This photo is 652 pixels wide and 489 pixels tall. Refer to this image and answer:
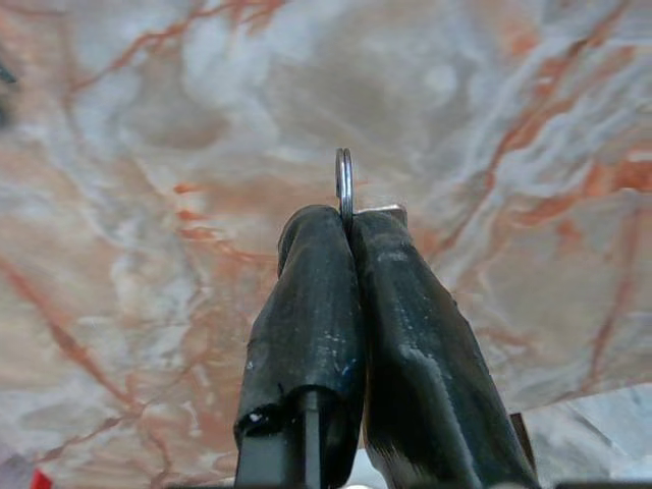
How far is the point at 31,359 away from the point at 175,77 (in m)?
0.320

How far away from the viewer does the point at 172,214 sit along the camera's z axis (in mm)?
336

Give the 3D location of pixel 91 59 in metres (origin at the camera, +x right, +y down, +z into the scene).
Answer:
(-0.147, -0.111, 0.263)

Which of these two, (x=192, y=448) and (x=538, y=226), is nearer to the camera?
(x=538, y=226)

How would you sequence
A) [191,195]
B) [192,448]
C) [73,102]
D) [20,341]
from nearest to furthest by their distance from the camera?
[73,102]
[191,195]
[20,341]
[192,448]

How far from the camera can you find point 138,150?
0.301 metres

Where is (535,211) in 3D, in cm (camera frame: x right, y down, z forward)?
(19.9, -2.2, 38.8)

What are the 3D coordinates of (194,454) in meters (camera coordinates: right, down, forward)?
(-0.170, 0.289, 0.540)

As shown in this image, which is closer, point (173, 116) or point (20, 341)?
point (173, 116)

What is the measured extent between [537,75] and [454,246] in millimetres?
159

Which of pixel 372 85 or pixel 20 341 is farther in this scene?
pixel 20 341

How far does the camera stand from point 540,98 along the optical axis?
32.6 centimetres

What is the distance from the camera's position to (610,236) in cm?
42.3

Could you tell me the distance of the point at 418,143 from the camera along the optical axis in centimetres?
33.1

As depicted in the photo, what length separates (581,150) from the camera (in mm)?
359

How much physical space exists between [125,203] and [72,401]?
26.8cm

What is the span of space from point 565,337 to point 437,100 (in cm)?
37.4

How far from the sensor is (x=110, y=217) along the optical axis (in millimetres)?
329

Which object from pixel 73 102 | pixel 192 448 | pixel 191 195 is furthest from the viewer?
pixel 192 448

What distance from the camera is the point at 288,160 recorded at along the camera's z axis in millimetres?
324

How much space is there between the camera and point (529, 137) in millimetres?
344

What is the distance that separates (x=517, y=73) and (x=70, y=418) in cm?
56.1

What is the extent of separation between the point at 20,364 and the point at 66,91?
28.9 cm
